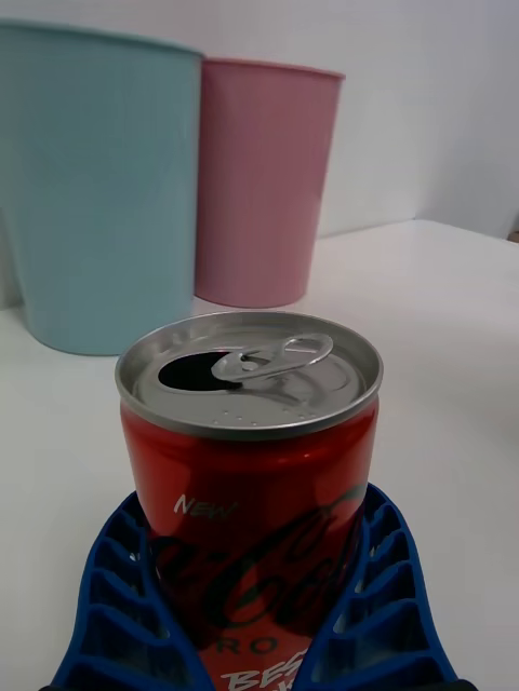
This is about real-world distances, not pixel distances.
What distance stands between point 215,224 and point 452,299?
1.027ft

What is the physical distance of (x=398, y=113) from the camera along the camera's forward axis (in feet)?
2.305

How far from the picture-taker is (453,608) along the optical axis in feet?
0.625

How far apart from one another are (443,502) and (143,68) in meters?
0.321

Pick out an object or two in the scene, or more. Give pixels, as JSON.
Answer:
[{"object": "can", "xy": [251, 454]}]

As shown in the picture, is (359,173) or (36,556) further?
(359,173)

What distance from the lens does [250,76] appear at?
1.137ft

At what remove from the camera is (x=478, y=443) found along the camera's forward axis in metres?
0.293

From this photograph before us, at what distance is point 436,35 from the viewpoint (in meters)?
0.679

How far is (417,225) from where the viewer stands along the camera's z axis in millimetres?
864

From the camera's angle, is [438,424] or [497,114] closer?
[438,424]

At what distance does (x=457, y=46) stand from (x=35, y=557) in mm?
934

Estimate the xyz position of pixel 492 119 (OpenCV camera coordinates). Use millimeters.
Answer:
(519, -506, 931)

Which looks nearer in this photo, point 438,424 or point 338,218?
point 438,424

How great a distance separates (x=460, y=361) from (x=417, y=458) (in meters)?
0.159

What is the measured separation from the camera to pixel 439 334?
0.442m

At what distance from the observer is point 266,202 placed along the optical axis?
1.323 feet

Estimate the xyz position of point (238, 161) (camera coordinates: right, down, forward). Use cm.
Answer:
(-1.8, -16.8, 38.2)
